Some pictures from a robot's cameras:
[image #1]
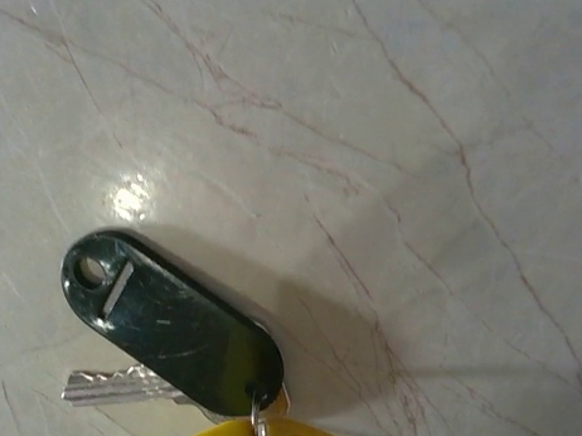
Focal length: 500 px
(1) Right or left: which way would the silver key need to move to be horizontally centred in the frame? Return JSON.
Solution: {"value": "right"}
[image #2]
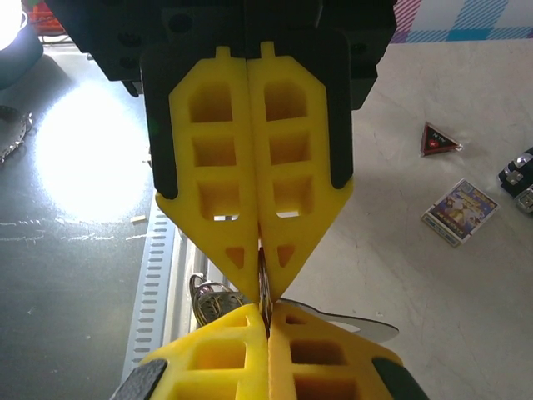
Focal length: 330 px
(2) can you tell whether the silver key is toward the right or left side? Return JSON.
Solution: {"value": "right"}
